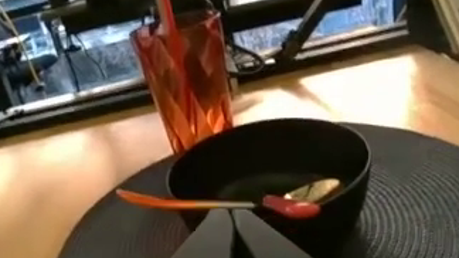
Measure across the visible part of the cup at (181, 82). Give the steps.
Physical span ≈ 7.8 cm
Endpoints: (152, 93), (226, 66)
Span in the image = √((226 - 152)² + (93 - 66)²) = 79 px
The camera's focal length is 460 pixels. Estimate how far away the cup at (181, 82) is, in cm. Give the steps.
Distance = focal length × physical span / span in the image = 460 × 7.8 / 79 = 45.4 cm
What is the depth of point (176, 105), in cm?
45.1
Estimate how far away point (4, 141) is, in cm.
74.5
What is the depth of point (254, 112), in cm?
62.2
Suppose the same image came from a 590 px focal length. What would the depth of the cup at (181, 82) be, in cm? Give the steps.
Distance = focal length × physical span / span in the image = 590 × 7.8 / 79 = 58.3 cm
